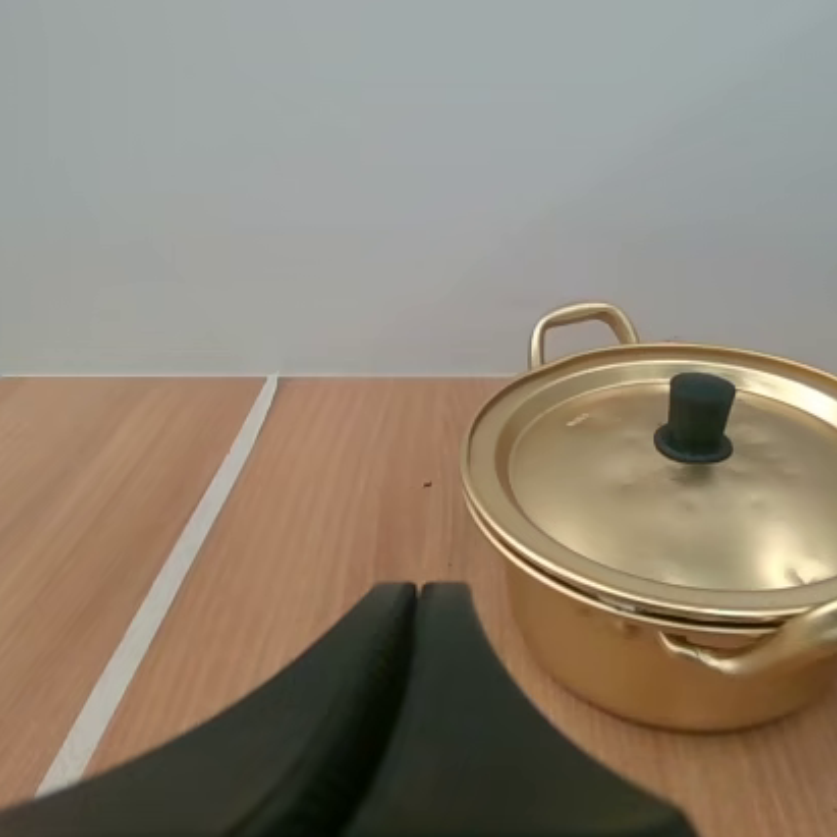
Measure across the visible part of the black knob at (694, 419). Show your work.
Actual size ≈ 3.1 cm
Endpoints: (691, 463), (698, 374)
Size in pixels = √((698 - 691)² + (463 - 374)²) = 89 px
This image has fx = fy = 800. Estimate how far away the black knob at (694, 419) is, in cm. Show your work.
Distance from the camera = focal length · actual size / size in pixels = 800 · 3.1 / 89 = 27.9 cm
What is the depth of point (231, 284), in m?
0.468
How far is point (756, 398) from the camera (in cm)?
32.3
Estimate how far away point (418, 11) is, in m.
0.388
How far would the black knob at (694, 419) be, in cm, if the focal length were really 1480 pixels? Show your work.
Distance from the camera = focal length · actual size / size in pixels = 1480 · 3.1 / 89 = 51.6 cm
